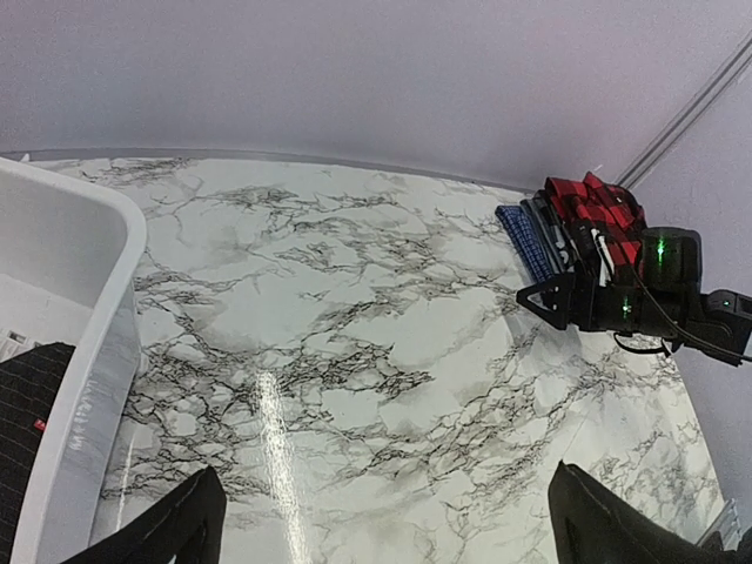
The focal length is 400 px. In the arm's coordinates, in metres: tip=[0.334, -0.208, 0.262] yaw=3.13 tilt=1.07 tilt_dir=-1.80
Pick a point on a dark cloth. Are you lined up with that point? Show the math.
Dark cloth: pixel (45, 373)
Where the gripper would land if lowered straight down: (275, 512)
Offset right in the image ~ -0.192 m
Offset up in the image ~ 0.061 m
Image right, in the arm's axes = (cos(yaw), sin(yaw)) = (cos(3.13), sin(3.13)) = (-1.000, 0.012)
Image up, in the arm's axes = (-sin(yaw), cos(yaw)) = (-0.012, -1.000)
Move = offset right * image right + offset up * image up = -0.192 * (-1.000, 0.012) + 0.061 * (-0.012, -1.000) = (0.191, -0.063) m
New position = tip + move = (0.334, -0.208) + (0.191, -0.063) = (0.525, -0.271) m
Length of the move = sqrt(0.191**2 + (-0.063)**2) = 0.201 m
Lined up (within 0.02 m)? 0.201 >= 0.02, so no
